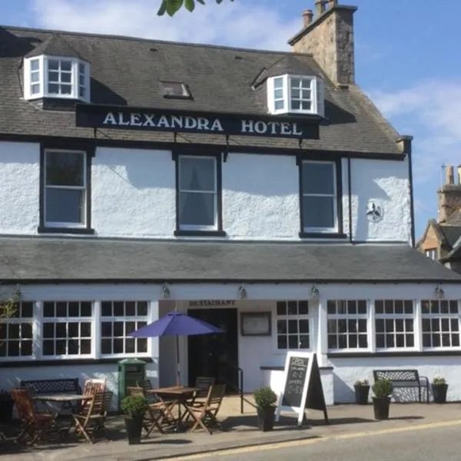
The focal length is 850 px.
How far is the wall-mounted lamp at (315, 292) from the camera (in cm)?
1935.9
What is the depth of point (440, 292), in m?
20.125
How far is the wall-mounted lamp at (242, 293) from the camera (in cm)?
1893.8
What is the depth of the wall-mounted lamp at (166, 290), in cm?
1840.6
